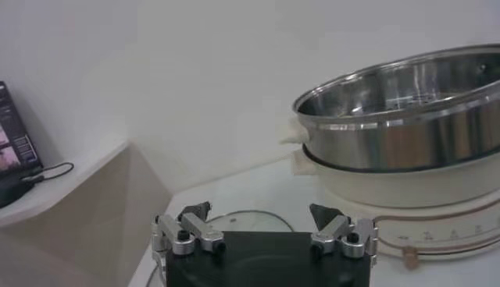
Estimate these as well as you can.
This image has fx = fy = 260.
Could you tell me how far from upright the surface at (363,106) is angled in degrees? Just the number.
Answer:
35
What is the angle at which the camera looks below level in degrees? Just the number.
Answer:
21
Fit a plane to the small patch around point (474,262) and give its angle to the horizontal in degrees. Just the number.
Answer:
0
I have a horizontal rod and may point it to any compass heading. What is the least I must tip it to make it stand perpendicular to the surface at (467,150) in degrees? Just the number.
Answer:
4
